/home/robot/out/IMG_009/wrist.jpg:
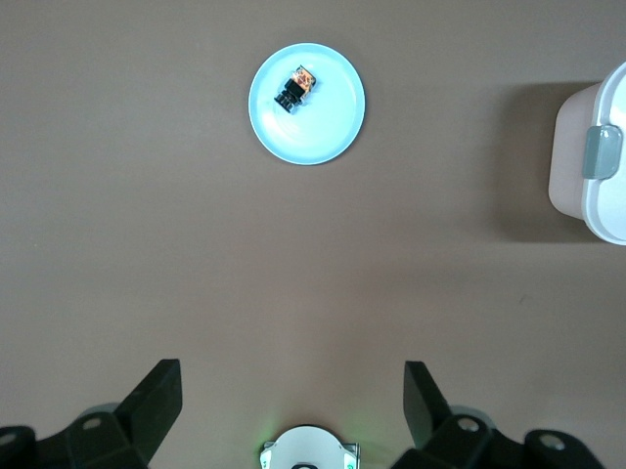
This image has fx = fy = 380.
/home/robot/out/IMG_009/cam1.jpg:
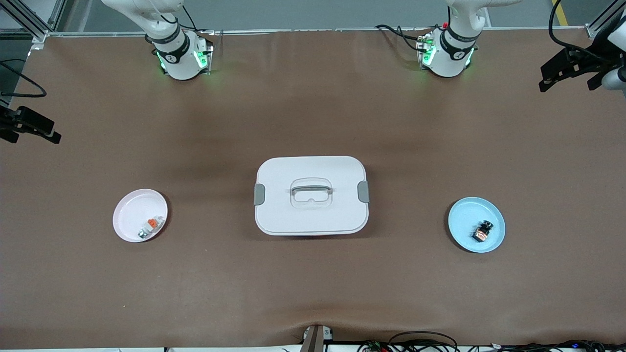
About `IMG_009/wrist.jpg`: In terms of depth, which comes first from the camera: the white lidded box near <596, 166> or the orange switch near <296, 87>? the white lidded box
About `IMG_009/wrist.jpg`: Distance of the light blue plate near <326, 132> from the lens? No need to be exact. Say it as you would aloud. sixty-two centimetres
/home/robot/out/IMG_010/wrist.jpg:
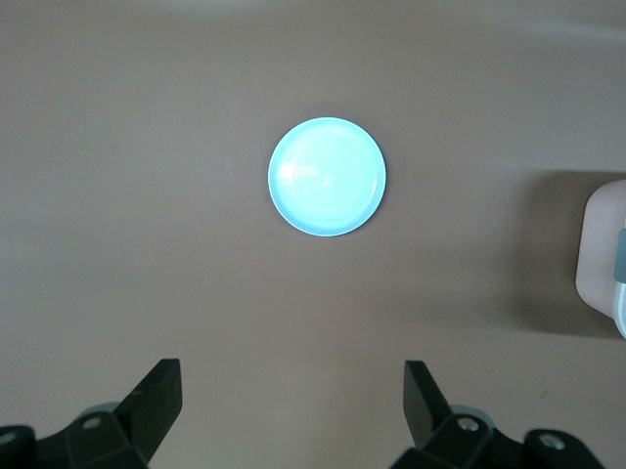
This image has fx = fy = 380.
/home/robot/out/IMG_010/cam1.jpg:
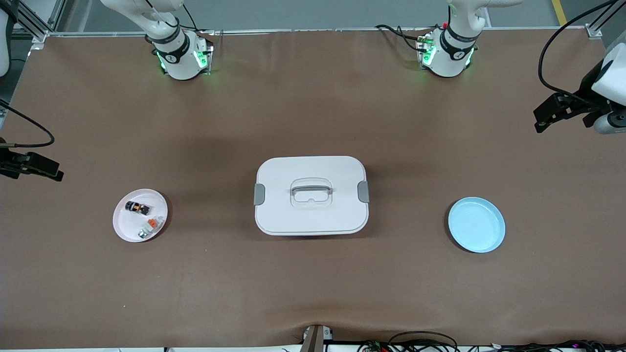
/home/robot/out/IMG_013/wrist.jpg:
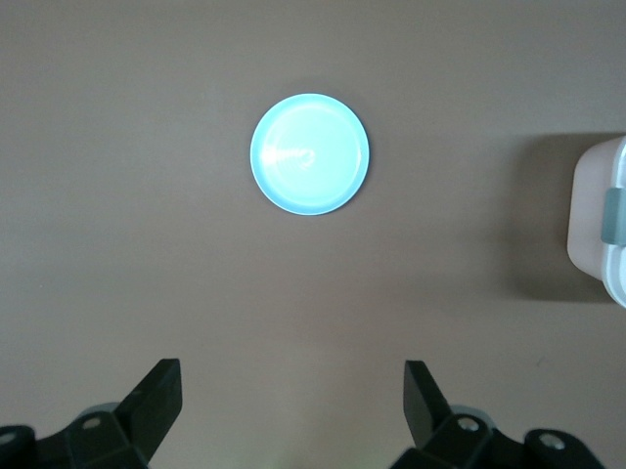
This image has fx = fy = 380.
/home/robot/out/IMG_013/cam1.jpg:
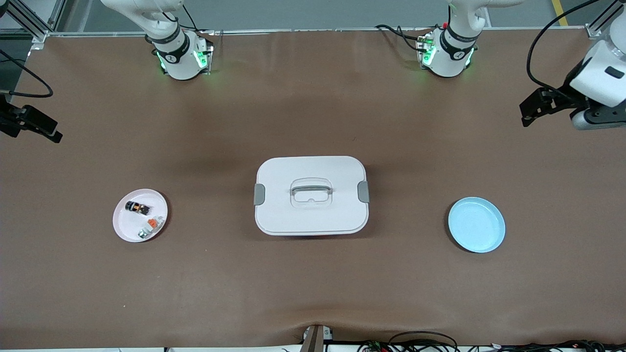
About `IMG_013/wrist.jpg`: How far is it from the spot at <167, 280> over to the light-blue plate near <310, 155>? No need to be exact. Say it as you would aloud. thirty-three centimetres
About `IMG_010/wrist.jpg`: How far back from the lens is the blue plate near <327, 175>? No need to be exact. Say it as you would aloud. sixty-one centimetres
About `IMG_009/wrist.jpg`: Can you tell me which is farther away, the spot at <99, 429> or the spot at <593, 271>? the spot at <593, 271>
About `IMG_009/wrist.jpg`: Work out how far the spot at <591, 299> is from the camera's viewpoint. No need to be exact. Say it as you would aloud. sixty-six centimetres
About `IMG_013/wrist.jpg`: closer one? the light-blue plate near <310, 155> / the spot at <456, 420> the spot at <456, 420>
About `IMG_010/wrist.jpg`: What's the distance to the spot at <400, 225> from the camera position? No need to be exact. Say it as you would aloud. sixty-one centimetres
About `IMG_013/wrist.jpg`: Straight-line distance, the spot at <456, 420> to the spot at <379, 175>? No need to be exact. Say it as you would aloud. fifty-two centimetres
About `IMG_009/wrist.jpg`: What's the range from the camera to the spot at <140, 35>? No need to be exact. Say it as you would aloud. sixty-one centimetres
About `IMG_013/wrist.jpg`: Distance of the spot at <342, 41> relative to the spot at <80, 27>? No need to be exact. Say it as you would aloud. forty-three centimetres
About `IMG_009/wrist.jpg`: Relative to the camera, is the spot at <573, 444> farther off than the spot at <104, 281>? nope
